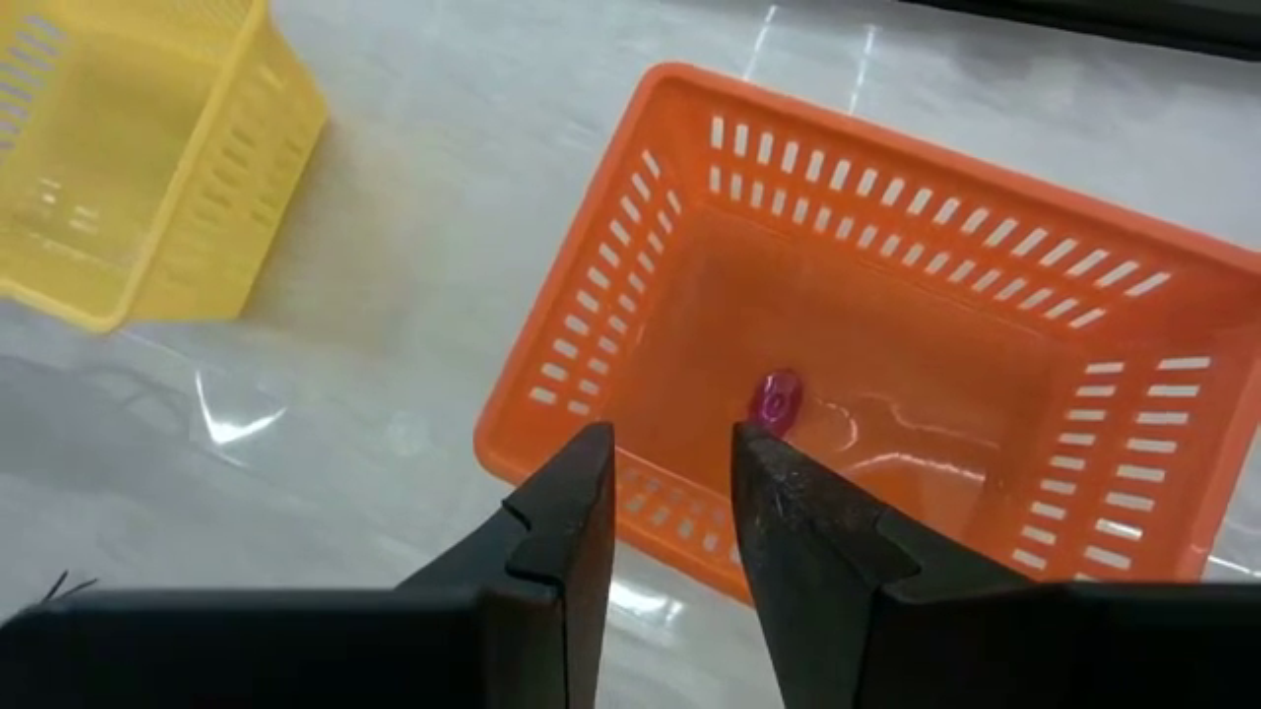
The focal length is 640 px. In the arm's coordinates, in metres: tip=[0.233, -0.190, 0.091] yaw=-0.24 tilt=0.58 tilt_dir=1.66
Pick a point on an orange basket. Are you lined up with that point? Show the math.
Orange basket: at (1013, 327)
Going straight down, the gripper lands at: (722, 466)
Offset right in the image ≈ 0.089 m
Offset up in the image ≈ 0.040 m
Image right, in the arm's axes = (cos(yaw), sin(yaw)) = (cos(-0.24), sin(-0.24)) = (0.971, -0.238)
Image up, in the arm's axes = (-sin(yaw), cos(yaw)) = (0.238, 0.971)
Move = offset right · image right + offset up · image up = 0.089 · (0.971, -0.238) + 0.040 · (0.238, 0.971) = (0.096, 0.018) m
New position = tip + move = (0.233, -0.190) + (0.096, 0.018) = (0.329, -0.172) m
Length of the move = √(0.096² + 0.018²) = 0.098 m
Lined up (within 0.02 m)? 0.098 ≥ 0.02, so no
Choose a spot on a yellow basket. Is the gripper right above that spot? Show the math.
Yellow basket: at (164, 111)
Going straight down, the gripper lands at: (722, 466)
Offset right in the image ≈ -0.214 m
Offset up in the image ≈ 0.139 m
Image right, in the arm's axes = (cos(yaw), sin(yaw)) = (cos(-0.24), sin(-0.24)) = (0.971, -0.238)
Image up, in the arm's axes = (-sin(yaw), cos(yaw)) = (0.238, 0.971)
Move = offset right · image right + offset up · image up = -0.214 · (0.971, -0.238) + 0.139 · (0.238, 0.971) = (-0.175, 0.186) m
New position = tip + move = (0.233, -0.190) + (-0.175, 0.186) = (0.058, -0.004) m
Length of the move = √((-0.175)² + 0.186²) = 0.255 m
Lined up (within 0.02 m)? 0.255 ≥ 0.02, so no
